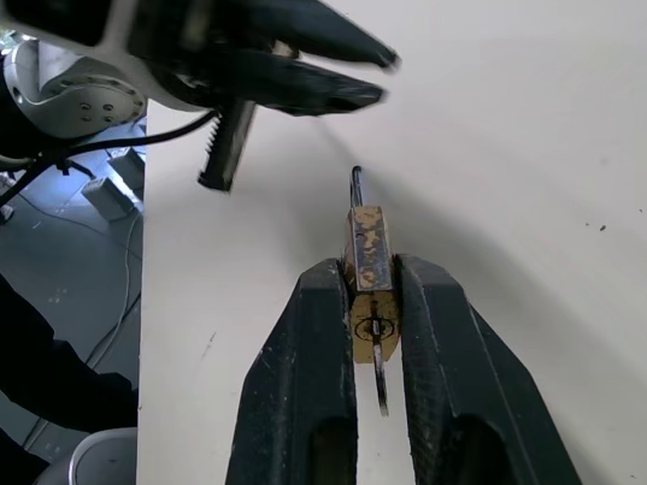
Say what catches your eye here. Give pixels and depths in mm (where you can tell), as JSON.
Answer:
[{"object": "brass padlock", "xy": [368, 254], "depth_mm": 96}, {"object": "key", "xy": [381, 392]}]

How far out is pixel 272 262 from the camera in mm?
265

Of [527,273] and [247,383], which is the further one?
[527,273]

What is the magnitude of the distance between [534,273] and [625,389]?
0.183 ft

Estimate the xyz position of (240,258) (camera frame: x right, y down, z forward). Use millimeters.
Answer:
(-48, 9, 279)

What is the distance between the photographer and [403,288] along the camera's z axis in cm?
8.8

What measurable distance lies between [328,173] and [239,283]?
89 mm

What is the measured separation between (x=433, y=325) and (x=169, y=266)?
257 mm

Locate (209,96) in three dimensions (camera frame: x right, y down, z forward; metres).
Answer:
(-0.044, -0.057, 0.183)

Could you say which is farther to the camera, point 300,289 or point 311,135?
point 311,135

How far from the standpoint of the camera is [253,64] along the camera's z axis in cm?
15.0

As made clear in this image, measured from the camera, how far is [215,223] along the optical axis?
0.311 m

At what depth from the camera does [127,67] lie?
6.55 inches

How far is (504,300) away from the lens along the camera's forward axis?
196mm

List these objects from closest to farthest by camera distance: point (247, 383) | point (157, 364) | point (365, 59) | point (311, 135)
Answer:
point (247, 383) < point (365, 59) < point (157, 364) < point (311, 135)

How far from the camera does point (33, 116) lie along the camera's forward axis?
0.251 meters

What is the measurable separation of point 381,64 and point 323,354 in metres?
0.104

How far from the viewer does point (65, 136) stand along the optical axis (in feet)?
0.878
